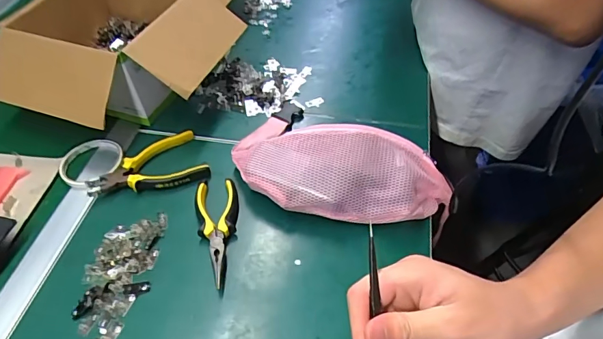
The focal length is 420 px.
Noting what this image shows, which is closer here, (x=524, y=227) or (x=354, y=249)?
(x=354, y=249)

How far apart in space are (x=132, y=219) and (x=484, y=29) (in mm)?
558

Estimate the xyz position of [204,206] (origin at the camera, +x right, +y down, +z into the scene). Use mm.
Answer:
(-124, 48, 541)

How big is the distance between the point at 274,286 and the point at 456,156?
461 mm

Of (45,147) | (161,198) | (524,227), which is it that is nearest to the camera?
(161,198)

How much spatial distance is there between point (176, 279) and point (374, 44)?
20.55 inches

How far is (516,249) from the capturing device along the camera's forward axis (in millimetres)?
1180

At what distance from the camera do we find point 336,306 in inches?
18.58

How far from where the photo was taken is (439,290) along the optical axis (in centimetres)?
25.9

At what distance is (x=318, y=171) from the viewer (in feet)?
1.707

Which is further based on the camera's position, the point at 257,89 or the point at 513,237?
the point at 513,237

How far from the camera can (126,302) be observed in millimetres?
473

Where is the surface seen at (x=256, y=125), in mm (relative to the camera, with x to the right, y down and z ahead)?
(-70, -69, 659)

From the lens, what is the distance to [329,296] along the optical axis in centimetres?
48.1

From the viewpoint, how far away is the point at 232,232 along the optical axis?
20.62 inches

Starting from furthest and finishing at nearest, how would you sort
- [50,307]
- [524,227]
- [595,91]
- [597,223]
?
1. [524,227]
2. [595,91]
3. [50,307]
4. [597,223]

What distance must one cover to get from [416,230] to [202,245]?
0.875 feet

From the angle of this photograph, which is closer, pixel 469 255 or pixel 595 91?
pixel 595 91

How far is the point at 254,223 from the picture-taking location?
545mm

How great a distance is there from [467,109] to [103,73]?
560 millimetres

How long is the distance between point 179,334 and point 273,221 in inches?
6.91

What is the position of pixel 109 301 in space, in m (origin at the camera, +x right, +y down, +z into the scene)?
(-0.214, 0.148, 0.471)

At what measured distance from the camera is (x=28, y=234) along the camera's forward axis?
537mm
